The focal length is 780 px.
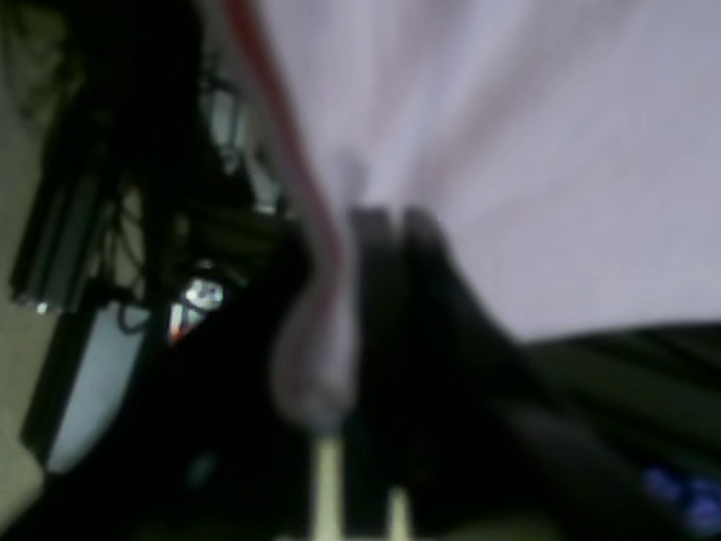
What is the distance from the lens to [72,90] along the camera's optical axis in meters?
0.847

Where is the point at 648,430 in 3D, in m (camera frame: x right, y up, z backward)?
(0.131, -0.073, -0.349)

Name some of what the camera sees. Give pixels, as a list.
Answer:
- T-shirt (715, 67)

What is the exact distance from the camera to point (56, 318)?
870 millimetres

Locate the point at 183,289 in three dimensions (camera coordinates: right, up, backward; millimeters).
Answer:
(-193, -23, -851)

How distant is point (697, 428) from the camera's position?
1.084 feet

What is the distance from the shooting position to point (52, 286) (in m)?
0.832

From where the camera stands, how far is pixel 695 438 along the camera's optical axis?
1.084 feet

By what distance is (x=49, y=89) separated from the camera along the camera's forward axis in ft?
2.737

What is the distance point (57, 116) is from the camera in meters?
0.843

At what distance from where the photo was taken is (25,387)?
86.5 cm
